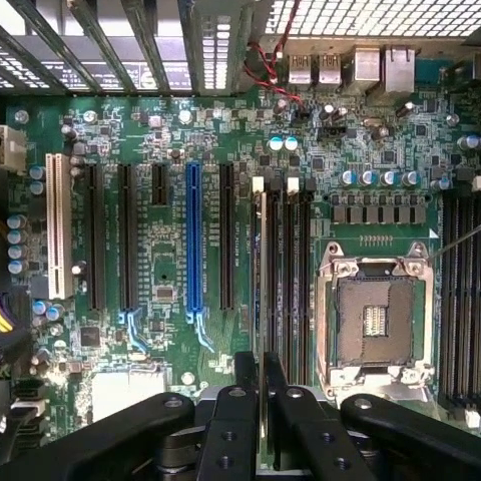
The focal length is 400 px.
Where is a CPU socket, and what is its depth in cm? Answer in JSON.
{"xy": [373, 321], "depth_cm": 25.3}
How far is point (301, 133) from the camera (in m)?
0.25
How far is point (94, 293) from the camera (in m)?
0.24
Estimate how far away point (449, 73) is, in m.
0.24
